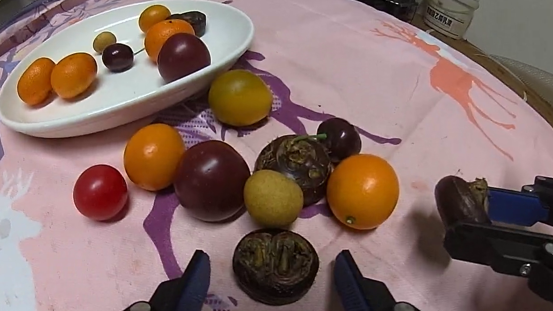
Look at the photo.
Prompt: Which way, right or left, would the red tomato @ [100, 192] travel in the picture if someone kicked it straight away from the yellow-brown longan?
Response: Left.

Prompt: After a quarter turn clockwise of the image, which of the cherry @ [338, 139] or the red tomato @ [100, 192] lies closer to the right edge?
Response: The cherry.

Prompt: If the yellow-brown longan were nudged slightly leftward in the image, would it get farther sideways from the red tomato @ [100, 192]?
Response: No.

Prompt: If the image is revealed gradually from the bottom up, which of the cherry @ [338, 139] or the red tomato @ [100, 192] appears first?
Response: The red tomato.

